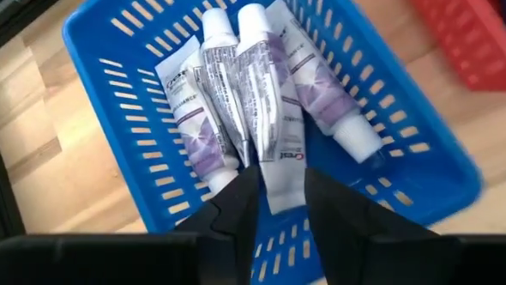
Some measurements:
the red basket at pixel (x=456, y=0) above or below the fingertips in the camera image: above
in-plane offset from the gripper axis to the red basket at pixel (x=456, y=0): 0.059 m to the right, then 0.066 m up
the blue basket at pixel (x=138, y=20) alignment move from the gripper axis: 0.073 m to the left, then 0.062 m up
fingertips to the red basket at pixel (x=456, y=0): 0.089 m
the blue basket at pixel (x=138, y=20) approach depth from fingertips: 0.060 m
